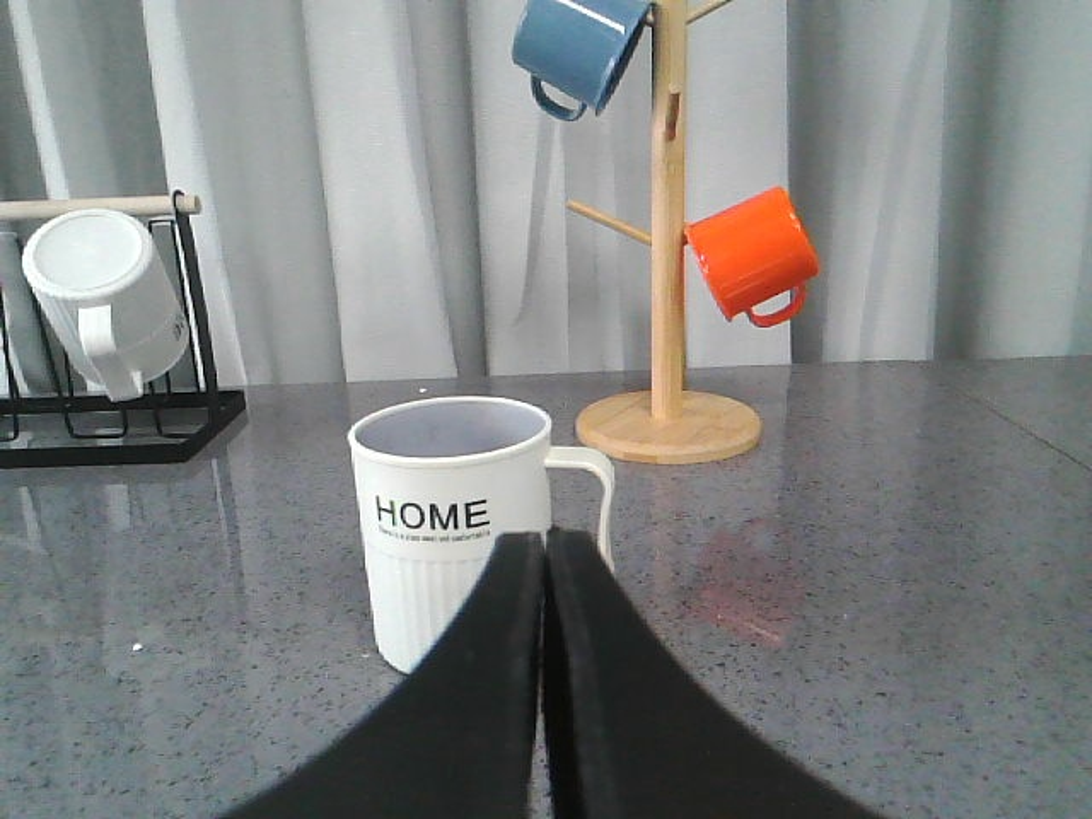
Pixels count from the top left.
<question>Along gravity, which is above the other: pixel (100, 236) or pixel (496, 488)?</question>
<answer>pixel (100, 236)</answer>
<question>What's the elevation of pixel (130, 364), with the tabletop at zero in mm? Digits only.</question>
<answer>73</answer>
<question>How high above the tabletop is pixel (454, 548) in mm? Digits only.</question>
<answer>61</answer>
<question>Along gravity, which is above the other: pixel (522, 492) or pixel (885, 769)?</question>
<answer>pixel (522, 492)</answer>
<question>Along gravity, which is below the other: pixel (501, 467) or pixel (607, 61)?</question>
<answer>pixel (501, 467)</answer>
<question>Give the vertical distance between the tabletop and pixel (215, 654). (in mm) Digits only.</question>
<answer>0</answer>
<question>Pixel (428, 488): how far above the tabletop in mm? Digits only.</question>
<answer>86</answer>
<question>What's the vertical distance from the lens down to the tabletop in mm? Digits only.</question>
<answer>207</answer>
